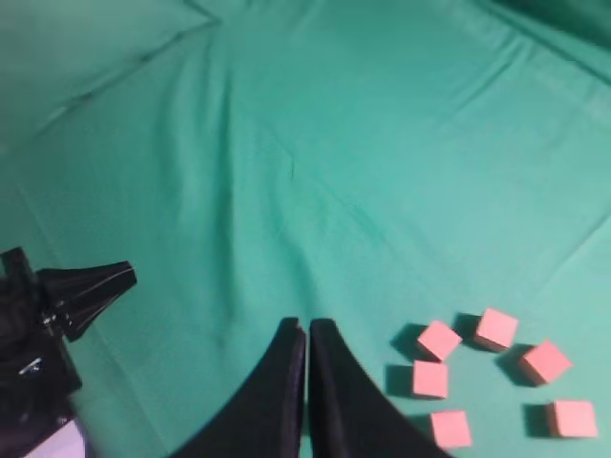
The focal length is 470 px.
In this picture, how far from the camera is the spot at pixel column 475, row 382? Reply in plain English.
The camera is separated from the spot at pixel column 475, row 382 by 47.0 cm.

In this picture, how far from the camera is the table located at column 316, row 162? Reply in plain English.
The camera is separated from the table located at column 316, row 162 by 62.8 cm.

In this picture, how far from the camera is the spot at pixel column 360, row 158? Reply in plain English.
The camera is separated from the spot at pixel column 360, row 158 by 62.2 cm.

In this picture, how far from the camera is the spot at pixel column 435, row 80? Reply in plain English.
The camera is separated from the spot at pixel column 435, row 80 by 67.0 cm.

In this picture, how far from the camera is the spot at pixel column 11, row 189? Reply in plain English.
The camera is separated from the spot at pixel column 11, row 189 by 67.4 cm.

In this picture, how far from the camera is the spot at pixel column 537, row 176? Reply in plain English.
The camera is separated from the spot at pixel column 537, row 176 by 57.3 cm.

